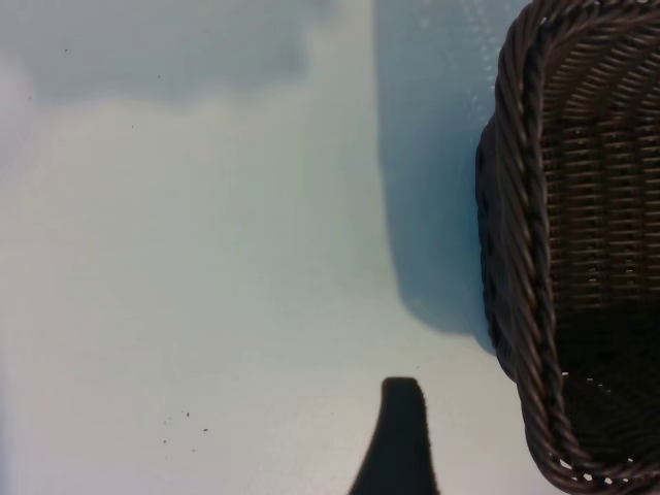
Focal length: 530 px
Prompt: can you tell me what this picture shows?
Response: a dark brown woven basket sits on a pale, smooth surface with a few dark specks and soft shadows, and a blurry black gripper finger pokes in from the bottom.

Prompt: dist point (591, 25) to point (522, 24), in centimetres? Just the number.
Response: 3.6

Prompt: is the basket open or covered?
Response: open, no lid on it

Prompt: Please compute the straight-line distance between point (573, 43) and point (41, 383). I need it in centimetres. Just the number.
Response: 34.1

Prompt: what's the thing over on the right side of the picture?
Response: it's a dark brown woven basket with a braided rim.

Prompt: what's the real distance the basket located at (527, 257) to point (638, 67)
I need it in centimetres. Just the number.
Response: 15.3

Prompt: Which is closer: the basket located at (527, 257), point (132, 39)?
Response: basket located at (527, 257)

